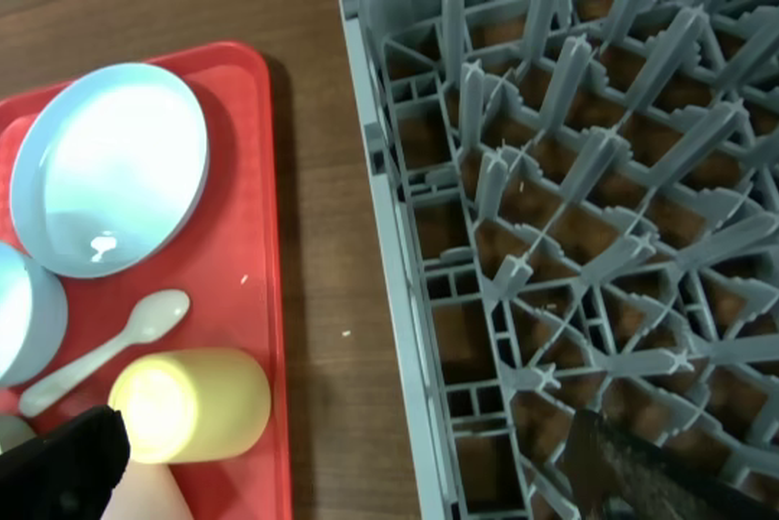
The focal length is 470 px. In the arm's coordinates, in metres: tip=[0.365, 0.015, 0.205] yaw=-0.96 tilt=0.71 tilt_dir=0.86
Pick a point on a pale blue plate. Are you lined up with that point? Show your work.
Pale blue plate: pixel (108, 145)
Going straight down, the gripper lands at: (397, 404)
Offset right in the picture ≈ -0.252 m
Offset up in the picture ≈ 0.203 m
Picture right, in the arm's axes = (cos(yaw), sin(yaw)) = (cos(-0.96), sin(-0.96)) = (0.574, -0.819)
Picture up, in the arm's axes = (-sin(yaw), cos(yaw)) = (0.819, 0.574)
Move = offset right * picture right + offset up * picture up = -0.252 * (0.574, -0.819) + 0.203 * (0.819, 0.574) = (0.022, 0.323) m
Goal = tip + move = (0.365, 0.015) + (0.022, 0.323) = (0.387, 0.338) m
Distance to move = sqrt(0.022^2 + 0.323^2) = 0.324 m
Lined up (within 0.02 m)? 0.324 >= 0.02, so no
